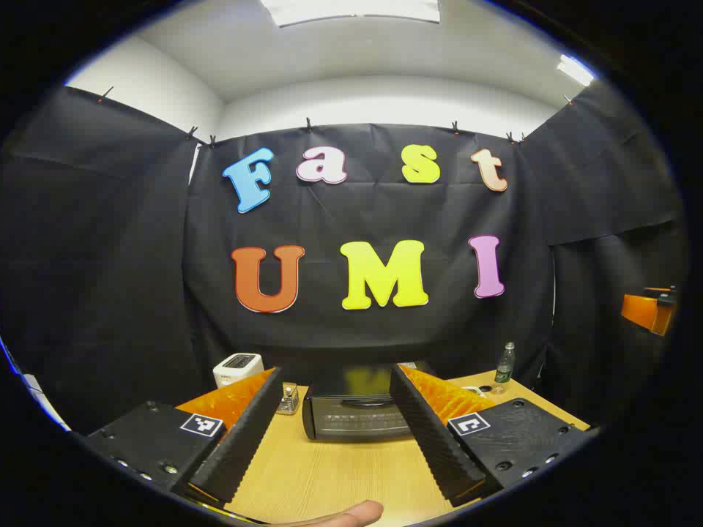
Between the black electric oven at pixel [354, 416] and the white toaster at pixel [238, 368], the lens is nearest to the black electric oven.
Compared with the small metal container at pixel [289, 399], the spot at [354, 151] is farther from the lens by 418mm.
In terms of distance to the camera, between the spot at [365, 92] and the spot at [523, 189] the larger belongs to the spot at [365, 92].
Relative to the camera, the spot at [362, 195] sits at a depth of 964mm.
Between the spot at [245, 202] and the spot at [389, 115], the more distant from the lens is the spot at [389, 115].
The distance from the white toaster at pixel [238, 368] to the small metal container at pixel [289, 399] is 190mm.
